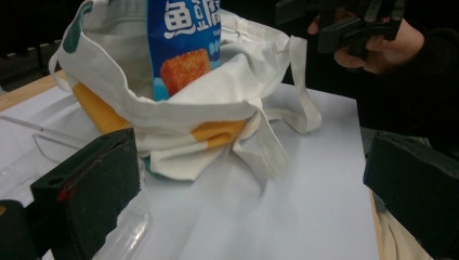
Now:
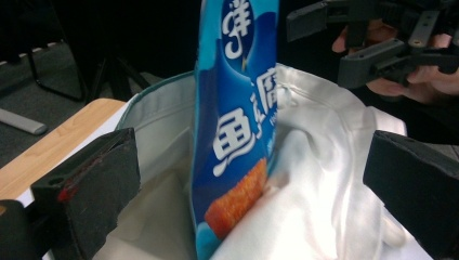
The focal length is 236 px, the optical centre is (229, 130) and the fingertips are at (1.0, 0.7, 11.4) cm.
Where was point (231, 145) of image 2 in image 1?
[177, 24]
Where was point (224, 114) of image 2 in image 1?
[172, 2]
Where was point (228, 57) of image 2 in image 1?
out of view
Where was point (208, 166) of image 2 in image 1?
[160, 27]
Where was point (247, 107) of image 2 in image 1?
[189, 4]
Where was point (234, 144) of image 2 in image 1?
[179, 24]
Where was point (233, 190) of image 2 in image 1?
[179, 57]
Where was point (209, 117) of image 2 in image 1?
out of view
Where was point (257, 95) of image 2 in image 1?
[199, 5]
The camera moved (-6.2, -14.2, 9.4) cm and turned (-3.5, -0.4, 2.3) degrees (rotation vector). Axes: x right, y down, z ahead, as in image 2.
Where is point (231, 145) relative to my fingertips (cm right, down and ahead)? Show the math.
Same point in image 1: (177, 24)
Lens distortion: small
With the camera's turn undone = (177, 24) rotated by (3.5, 0.4, -2.3) degrees = (173, 9)
Disparity in y = 9 - 145 = -136 px
Pixels from centre = 9 - 130 = -121 px
Depth = (focal length * move down - pixels from centre * move ahead) / disparity = (236 * (-14.2) - (-121) * 9.4) / (-136) = (-3351.2 - (-1137.4)) / (-136) = -2213.8 / (-136) = 16.3 cm
Right of the camera = (x - centre x) * depth / focal length = (231 - 229) * 16.3 / 236 = 0.1 cm
Down from the camera = (y - centre y) * depth / focal length = (145 - 130) * 16.3 / 236 = 1.0 cm
From the fingertips = (right, down, depth) - fingertips = (0.1, 1.0, 16.3) - (1.0, 0.7, 11.4) = (-0.9, 0.3, 4.9) cm
Between the fingers? no
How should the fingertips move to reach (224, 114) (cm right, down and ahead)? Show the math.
Same point in image 1: (172, 2)
Lens distortion: small
With the camera's turn undone = (172, 2) rotated by (3.5, 0.4, -2.3) degrees = (166, -15)
Disparity in y = -15 - 114 = -129 px
Pixels from centre = -15 - 130 = -145 px
Depth = (focal length * move down - pixels from centre * move ahead) / disparity = (236 * (-14.2) - (-145) * 9.4) / (-129) = (-3351.2 - (-1363)) / (-129) = -1988.2 / (-129) = 15.4 cm
Right of the camera = (x - centre x) * depth / focal length = (224 - 229) * 15.4 / 236 = -0.3 cm
Down from the camera = (y - centre y) * depth / focal length = (114 - 130) * 15.4 / 236 = -1.0 cm
From the fingertips = (right, down, depth) - fingertips = (-0.3, -1.0, 15.4) - (1.0, 0.7, 11.4) = (-1.3, -1.7, 4.0) cm
Between the fingers? no
